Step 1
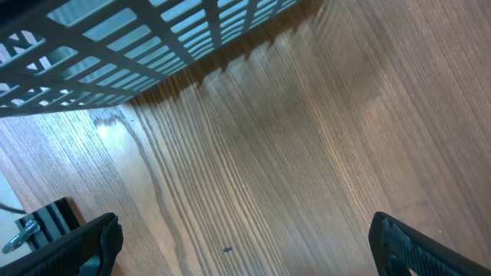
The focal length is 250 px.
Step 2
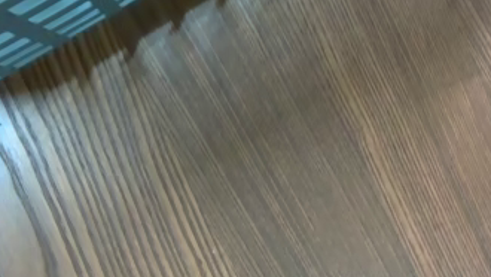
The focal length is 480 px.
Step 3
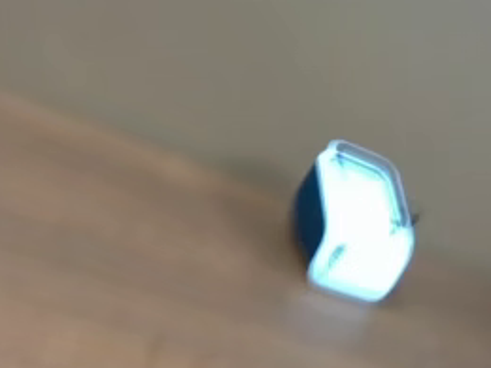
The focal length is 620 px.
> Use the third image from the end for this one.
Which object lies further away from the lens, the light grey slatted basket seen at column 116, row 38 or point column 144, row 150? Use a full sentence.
Of the light grey slatted basket seen at column 116, row 38 and point column 144, row 150, the one sitting further away is point column 144, row 150.
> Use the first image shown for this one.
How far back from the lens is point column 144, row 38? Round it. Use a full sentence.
By my estimate, point column 144, row 38 is 6 in from the camera.
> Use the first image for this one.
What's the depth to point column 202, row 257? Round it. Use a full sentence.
The range from the camera to point column 202, row 257 is 14 in.
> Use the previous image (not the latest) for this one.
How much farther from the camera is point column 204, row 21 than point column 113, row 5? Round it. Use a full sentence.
Seen from the camera, point column 204, row 21 lies further off than point column 113, row 5 by about 2 in.
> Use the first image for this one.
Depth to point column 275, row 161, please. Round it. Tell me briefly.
Point column 275, row 161 is at a depth of 14 in.
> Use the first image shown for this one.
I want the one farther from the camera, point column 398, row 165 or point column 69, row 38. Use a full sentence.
Between point column 398, row 165 and point column 69, row 38, the one lying at greater depth is point column 398, row 165.
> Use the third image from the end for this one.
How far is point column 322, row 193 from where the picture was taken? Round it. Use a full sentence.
Relative to the camera, point column 322, row 193 sits at a depth of 14 in.
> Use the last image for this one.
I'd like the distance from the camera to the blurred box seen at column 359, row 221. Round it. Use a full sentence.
The scene depth at the blurred box seen at column 359, row 221 is 22 in.
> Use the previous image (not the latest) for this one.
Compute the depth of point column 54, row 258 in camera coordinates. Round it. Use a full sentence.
The range from the camera to point column 54, row 258 is 13 in.
